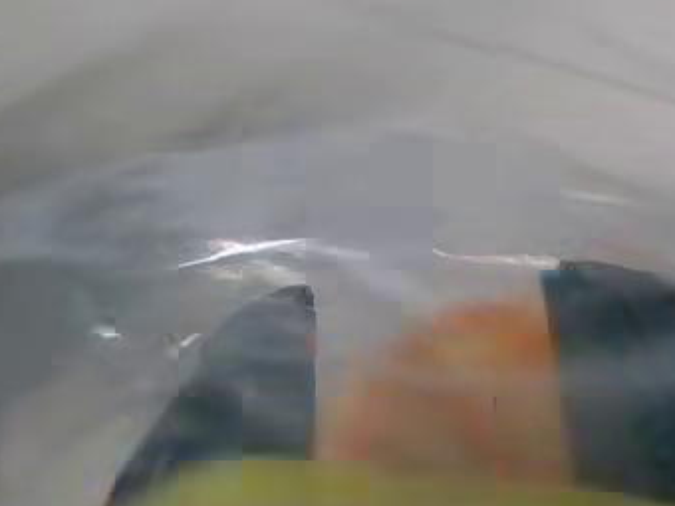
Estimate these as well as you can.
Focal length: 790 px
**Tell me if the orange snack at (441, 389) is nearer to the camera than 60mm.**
no

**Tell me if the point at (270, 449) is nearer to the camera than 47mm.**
no

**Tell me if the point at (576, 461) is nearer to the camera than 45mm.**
no

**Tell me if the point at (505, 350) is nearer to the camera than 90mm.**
no

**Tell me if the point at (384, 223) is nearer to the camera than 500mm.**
yes

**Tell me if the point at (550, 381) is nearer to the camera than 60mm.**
no

